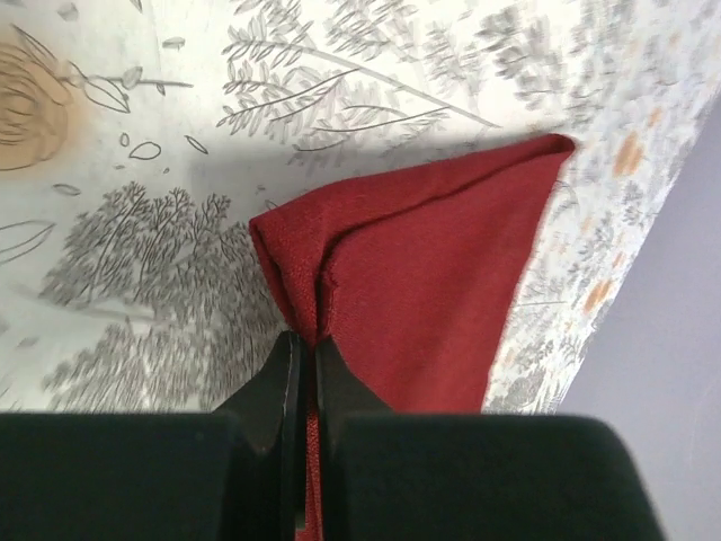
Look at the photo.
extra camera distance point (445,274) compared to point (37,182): 14.4 centimetres
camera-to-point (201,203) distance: 14.2 centimetres
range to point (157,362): 15.2 centimetres
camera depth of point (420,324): 24.8 centimetres
